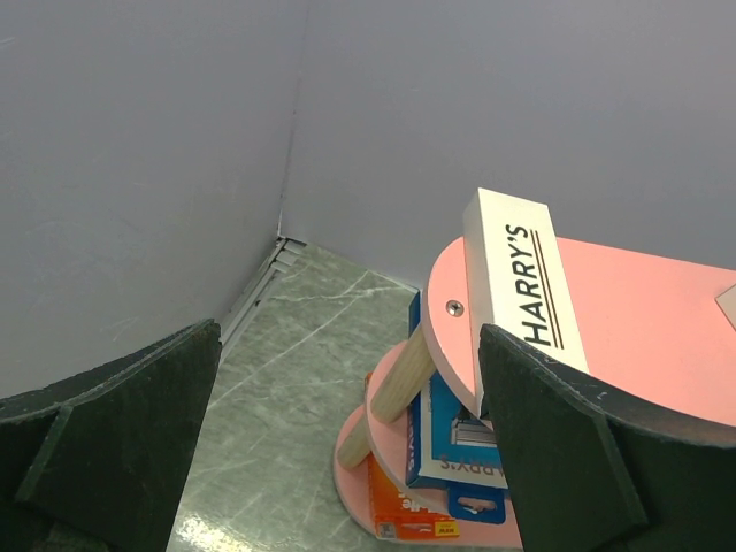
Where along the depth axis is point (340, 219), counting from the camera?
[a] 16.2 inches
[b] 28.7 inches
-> b
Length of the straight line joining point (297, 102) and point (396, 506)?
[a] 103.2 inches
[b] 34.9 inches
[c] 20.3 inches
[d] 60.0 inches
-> c
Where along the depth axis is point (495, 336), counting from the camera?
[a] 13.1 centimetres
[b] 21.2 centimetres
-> a
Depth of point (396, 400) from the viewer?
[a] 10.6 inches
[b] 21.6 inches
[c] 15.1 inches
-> c
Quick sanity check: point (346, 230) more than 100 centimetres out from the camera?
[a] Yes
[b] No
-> b
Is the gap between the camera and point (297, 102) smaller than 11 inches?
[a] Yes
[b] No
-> b
